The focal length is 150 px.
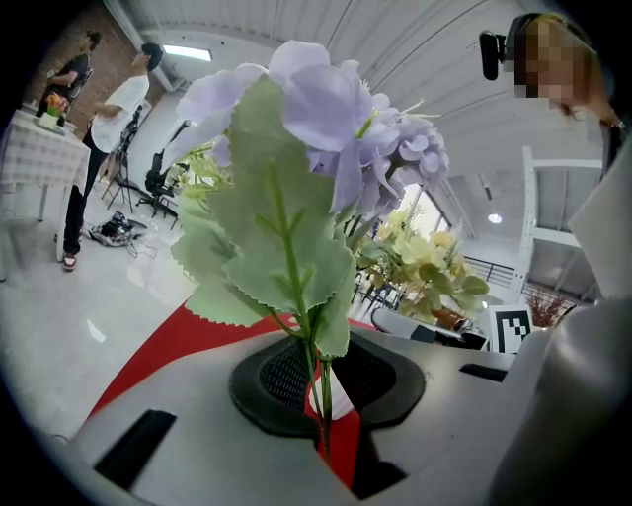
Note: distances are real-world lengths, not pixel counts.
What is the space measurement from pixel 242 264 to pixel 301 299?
0.118 feet

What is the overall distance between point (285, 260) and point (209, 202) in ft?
0.160

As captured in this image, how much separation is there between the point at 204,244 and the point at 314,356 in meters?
0.100

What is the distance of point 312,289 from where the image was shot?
7.6 centimetres

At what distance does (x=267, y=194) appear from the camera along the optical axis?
0.208 ft

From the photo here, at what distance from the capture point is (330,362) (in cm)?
8.9

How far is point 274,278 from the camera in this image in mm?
74

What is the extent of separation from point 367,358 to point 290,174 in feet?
0.337

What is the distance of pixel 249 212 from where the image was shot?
65 mm

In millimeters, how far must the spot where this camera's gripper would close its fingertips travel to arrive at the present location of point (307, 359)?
33

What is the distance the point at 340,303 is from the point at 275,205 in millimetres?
61

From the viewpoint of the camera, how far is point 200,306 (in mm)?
74

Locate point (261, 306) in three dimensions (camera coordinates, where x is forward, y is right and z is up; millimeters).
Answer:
(82, -34, -32)

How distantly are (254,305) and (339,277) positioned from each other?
0.172ft

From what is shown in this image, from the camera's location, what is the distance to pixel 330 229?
0.230ft

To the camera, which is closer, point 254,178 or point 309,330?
point 254,178

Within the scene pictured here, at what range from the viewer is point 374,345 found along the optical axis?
0.076 meters

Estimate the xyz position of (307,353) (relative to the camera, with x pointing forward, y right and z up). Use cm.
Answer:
(9.0, -0.8, -6.9)

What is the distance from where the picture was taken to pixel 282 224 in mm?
68

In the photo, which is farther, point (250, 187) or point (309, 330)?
point (309, 330)

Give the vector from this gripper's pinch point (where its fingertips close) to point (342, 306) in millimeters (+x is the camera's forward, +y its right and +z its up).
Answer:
(-32, 5, 23)

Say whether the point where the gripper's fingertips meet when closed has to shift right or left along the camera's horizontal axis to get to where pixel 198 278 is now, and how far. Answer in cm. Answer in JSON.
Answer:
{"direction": "left", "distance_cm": 8.0}

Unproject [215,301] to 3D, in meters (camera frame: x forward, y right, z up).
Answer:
(0.077, -0.062, -0.030)
